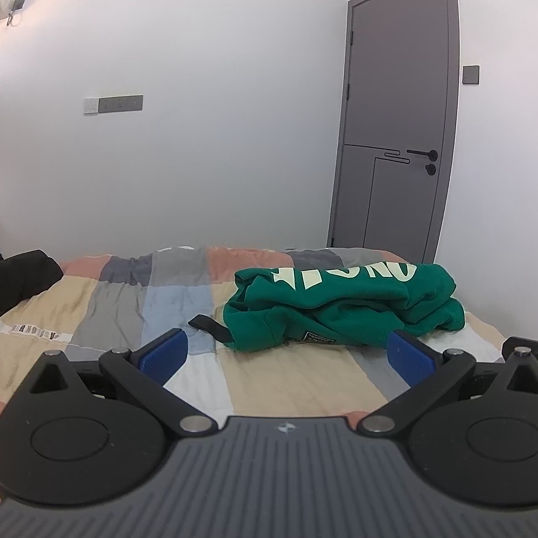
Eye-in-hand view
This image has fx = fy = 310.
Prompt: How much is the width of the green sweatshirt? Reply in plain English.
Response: Best guess: 153 millimeters.

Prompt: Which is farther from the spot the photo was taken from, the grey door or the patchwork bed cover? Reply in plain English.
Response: The grey door is deeper.

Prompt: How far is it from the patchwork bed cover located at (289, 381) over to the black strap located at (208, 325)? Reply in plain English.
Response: Roughly 198 millimeters in a straight line.

